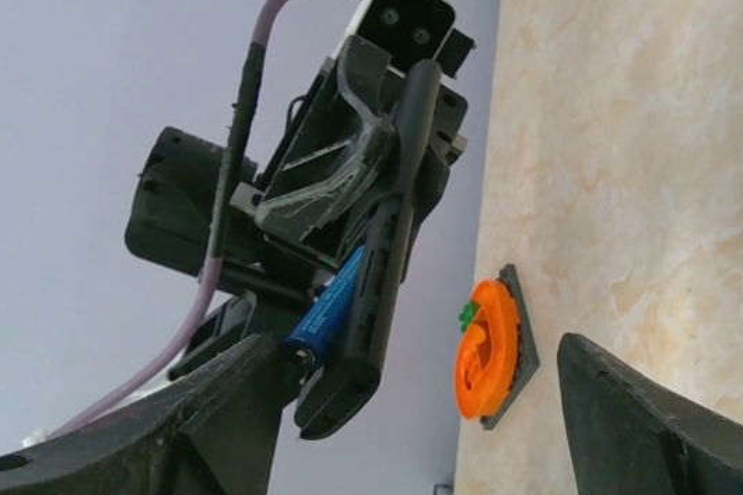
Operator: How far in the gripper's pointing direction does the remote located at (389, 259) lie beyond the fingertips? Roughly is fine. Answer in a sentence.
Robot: For the fingertips to be even with the remote located at (389, 259), the arm must advance 2 cm.
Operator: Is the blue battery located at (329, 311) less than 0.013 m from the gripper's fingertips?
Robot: no
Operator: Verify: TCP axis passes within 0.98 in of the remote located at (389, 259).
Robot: yes
